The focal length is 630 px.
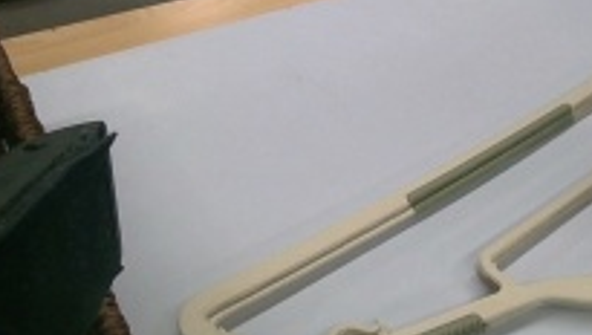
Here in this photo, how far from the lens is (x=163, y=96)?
1.394 feet

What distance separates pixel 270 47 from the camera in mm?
475

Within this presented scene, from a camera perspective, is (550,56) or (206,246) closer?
(206,246)

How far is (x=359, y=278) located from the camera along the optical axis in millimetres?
312

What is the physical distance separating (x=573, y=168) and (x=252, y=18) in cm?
27.4

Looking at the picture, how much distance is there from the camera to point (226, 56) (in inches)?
18.27

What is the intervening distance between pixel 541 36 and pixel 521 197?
0.203m

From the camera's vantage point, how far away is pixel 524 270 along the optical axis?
0.319 metres

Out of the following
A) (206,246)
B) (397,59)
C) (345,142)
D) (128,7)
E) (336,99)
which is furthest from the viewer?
(128,7)

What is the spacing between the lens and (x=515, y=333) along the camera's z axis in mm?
289

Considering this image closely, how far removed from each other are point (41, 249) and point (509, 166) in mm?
341

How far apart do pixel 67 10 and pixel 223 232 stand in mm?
1584

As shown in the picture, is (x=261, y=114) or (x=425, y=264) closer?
(x=425, y=264)

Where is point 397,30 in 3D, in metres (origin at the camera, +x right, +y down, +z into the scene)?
(0.083, -0.113, 0.500)

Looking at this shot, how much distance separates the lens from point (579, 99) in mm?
425

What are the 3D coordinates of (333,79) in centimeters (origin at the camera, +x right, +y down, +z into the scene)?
(2.7, -6.3, 44.3)

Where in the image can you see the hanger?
(486, 160)

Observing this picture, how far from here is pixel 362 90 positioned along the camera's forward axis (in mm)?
433
